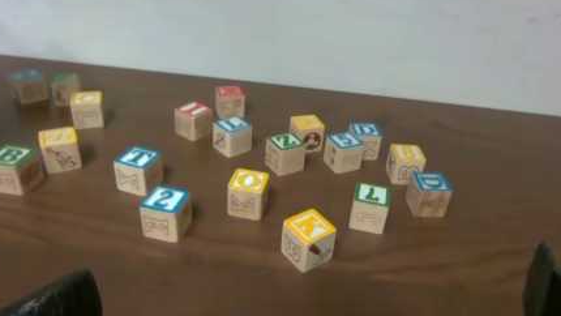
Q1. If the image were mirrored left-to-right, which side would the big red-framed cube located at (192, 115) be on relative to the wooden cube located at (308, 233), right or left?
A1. Right.

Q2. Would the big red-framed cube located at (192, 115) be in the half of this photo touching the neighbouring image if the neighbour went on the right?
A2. No.

